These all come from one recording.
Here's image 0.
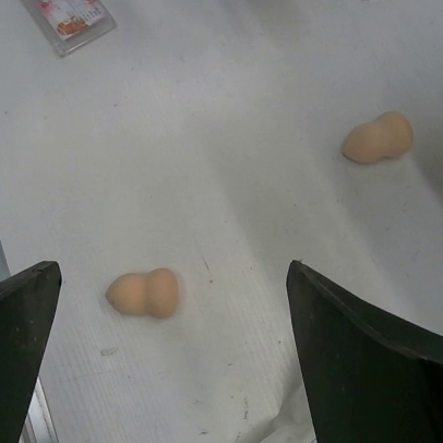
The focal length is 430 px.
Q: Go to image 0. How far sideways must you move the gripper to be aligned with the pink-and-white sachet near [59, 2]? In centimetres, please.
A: That's 12.3 centimetres left.
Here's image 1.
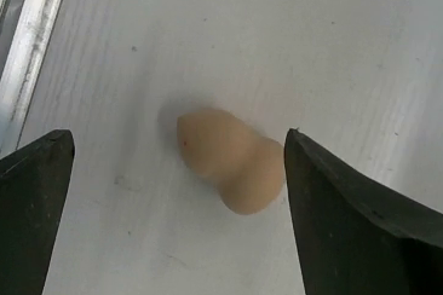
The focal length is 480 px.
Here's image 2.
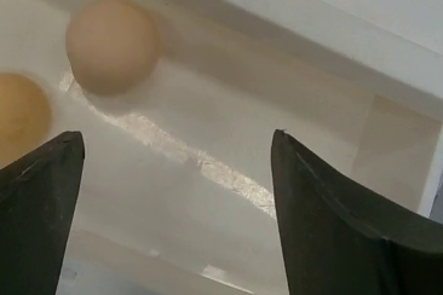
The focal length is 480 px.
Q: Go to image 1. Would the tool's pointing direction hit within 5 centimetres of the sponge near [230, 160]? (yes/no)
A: no
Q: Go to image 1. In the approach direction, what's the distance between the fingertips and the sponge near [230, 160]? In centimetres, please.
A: Something like 2.7 centimetres.
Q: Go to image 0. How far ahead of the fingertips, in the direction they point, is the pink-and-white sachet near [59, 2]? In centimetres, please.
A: I'd say 34.5 centimetres.
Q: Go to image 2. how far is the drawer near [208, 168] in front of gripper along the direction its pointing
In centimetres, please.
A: 3.8 centimetres in the pointing direction.
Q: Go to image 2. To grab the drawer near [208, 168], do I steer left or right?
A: Looks like right.
